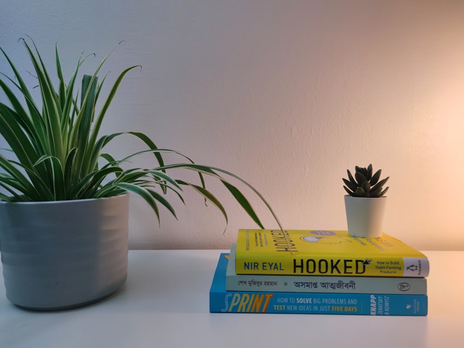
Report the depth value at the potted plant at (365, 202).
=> The potted plant at (365, 202) appears at a camera distance of 48.2 cm.
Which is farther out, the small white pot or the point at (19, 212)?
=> Comparing the point at (19, 212) and the small white pot, the more distant object is the small white pot.
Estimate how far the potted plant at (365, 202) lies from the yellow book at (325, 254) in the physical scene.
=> The yellow book at (325, 254) and the potted plant at (365, 202) are 11.5 cm apart.
